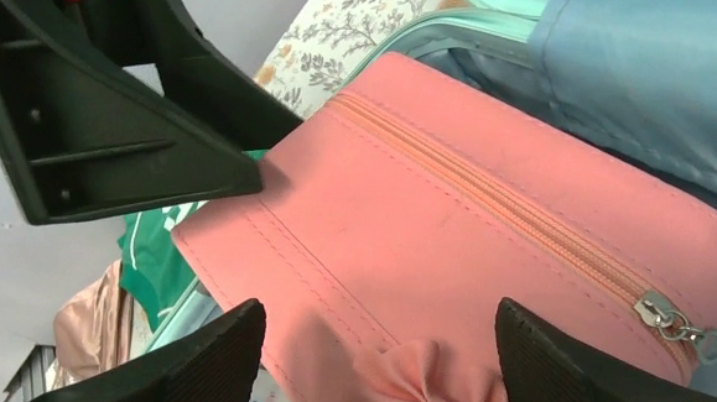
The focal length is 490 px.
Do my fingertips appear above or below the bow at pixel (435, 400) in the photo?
above
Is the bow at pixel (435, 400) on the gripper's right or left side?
right
